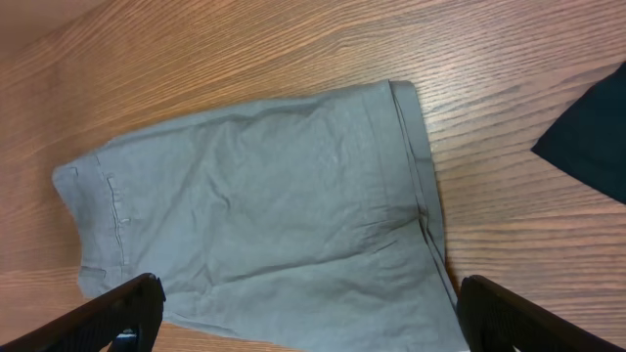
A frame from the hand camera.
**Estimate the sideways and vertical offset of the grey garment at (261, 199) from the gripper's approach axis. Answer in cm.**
To center the grey garment at (261, 199) on the tool axis, the gripper moves 5.9 cm left and 11.2 cm down.

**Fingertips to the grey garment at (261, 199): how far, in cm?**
The fingertips are 28.7 cm from the grey garment at (261, 199).

